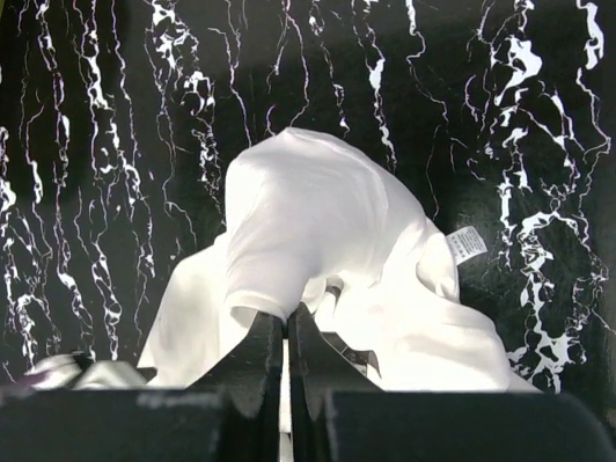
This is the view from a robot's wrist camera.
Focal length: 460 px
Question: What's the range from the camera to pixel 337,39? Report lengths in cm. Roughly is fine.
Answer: It's about 44 centimetres away.

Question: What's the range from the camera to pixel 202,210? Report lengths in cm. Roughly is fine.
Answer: It's about 50 centimetres away.

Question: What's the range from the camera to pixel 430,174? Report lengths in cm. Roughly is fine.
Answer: It's about 43 centimetres away.

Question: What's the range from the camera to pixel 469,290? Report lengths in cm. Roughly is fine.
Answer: It's about 42 centimetres away.

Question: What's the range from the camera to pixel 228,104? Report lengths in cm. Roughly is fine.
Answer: It's about 48 centimetres away.

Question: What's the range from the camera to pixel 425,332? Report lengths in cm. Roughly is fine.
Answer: It's about 37 centimetres away.

